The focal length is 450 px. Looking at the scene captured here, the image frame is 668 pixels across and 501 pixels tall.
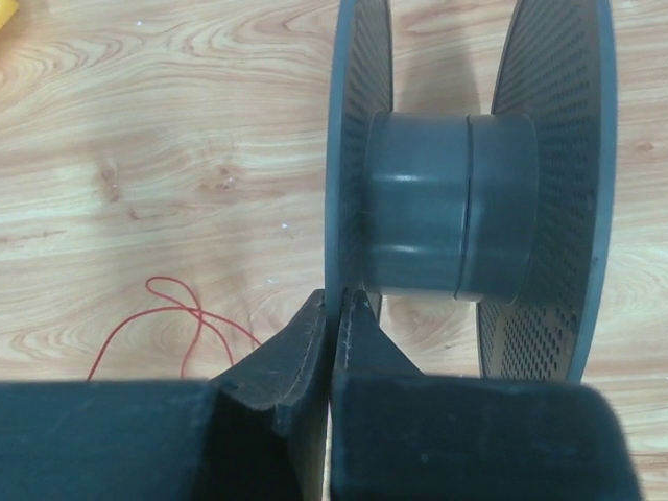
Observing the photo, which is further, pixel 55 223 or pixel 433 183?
pixel 55 223

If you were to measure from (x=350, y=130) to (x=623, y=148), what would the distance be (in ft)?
0.762

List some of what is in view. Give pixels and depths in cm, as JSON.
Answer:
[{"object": "spool", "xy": [448, 209], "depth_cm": 14.6}]

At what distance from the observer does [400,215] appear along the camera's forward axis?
0.148 metres

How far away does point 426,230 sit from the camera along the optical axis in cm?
14.8

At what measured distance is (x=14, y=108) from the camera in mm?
351

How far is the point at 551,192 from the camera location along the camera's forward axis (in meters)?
0.130

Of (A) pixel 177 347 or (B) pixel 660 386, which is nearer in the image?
(B) pixel 660 386

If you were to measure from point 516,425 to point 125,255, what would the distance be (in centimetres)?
35.1

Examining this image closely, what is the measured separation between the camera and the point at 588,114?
0.109 metres

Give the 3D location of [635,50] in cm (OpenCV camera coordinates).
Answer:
(18.6, -12.4, 26.7)

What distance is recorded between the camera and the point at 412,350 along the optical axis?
0.301 meters

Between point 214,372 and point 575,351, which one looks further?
point 214,372

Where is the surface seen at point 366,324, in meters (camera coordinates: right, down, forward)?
(0.008, 0.018, 0.109)

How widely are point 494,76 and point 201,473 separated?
0.301m

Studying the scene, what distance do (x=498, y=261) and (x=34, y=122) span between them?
1.189 ft

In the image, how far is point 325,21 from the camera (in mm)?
303

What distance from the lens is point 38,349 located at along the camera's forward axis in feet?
1.169
